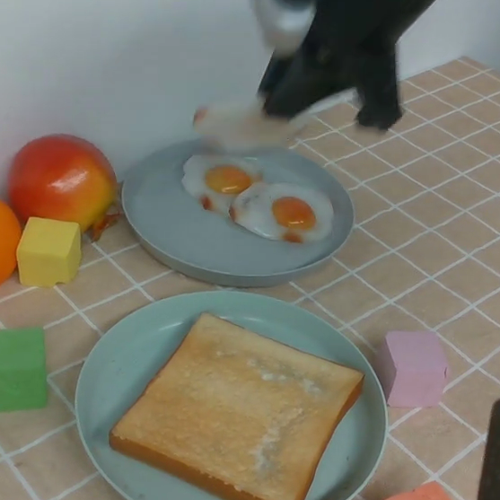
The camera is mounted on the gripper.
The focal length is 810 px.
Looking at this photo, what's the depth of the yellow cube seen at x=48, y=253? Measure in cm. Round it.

approx. 55 cm

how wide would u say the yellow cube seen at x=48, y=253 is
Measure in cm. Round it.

approx. 4 cm

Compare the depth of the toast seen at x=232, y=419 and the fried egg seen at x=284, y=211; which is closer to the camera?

the toast

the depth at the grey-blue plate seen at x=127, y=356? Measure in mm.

approx. 524 mm

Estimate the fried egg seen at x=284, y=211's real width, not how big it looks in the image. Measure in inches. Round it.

approx. 3 in

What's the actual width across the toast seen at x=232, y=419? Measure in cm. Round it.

approx. 11 cm

